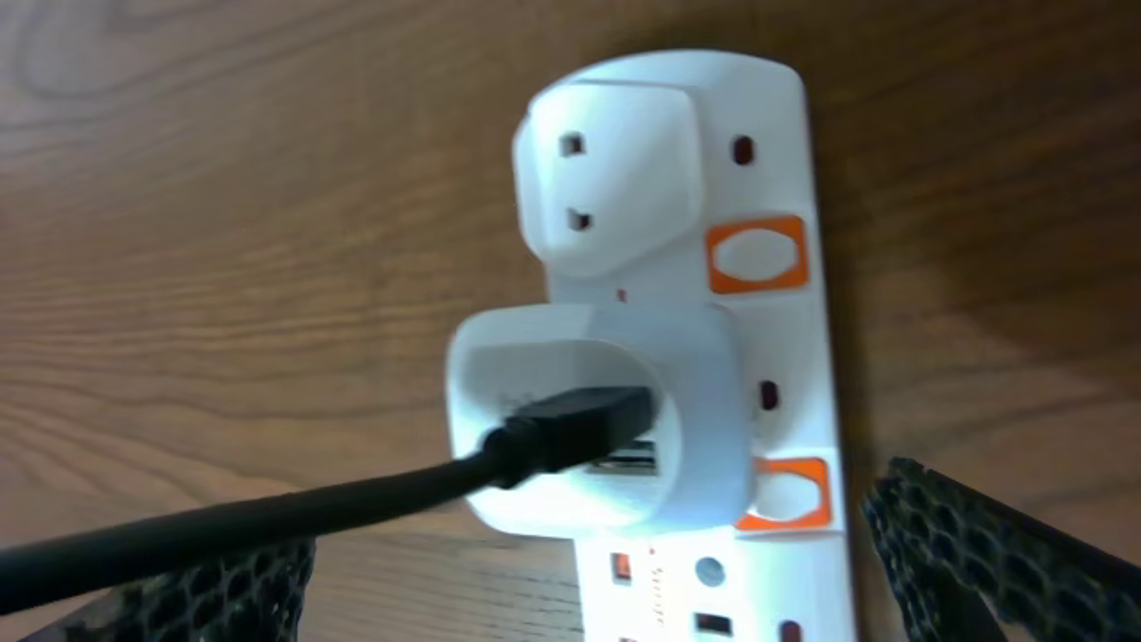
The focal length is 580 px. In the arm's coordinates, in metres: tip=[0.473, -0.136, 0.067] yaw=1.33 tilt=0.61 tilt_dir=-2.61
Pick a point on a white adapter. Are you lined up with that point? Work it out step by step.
White adapter: pixel (706, 428)
Going straight down, the gripper lands at: (604, 501)
Error right in the picture ≈ 0.020 m
Error up in the picture ≈ 0.015 m
Picture right, in the arm's axes = (cos(yaw), sin(yaw)) = (cos(1.33), sin(1.33)) = (0.238, 0.971)
Picture up, in the arm's axes = (-sin(yaw), cos(yaw)) = (-0.971, 0.238)
Move = error right · picture right + error up · picture up = 0.020 · (0.238, 0.971) + 0.015 · (-0.971, 0.238) = (-0.010, 0.023) m
Goal = tip + move = (0.473, -0.136) + (-0.010, 0.023) = (0.463, -0.113) m
Length of the move = √((-0.010)² + 0.023²) = 0.025 m
Lined up (within 0.02 m)? 0.025 ≥ 0.02, so no
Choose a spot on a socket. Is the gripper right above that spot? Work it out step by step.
Socket: pixel (785, 359)
Going straight down, the gripper lands at: (604, 501)
Error right in the picture ≈ 0.030 m
Error up in the picture ≈ 0.026 m
Picture right, in the arm's axes = (cos(yaw), sin(yaw)) = (cos(1.33), sin(1.33)) = (0.238, 0.971)
Picture up, in the arm's axes = (-sin(yaw), cos(yaw)) = (-0.971, 0.238)
Move = error right · picture right + error up · picture up = 0.030 · (0.238, 0.971) + 0.026 · (-0.971, 0.238) = (-0.018, 0.035) m
Goal = tip + move = (0.473, -0.136) + (-0.018, 0.035) = (0.455, -0.101) m
Length of the move = √((-0.018)² + 0.035²) = 0.039 m
Lined up (within 0.02 m)? 0.039 ≥ 0.02, so no
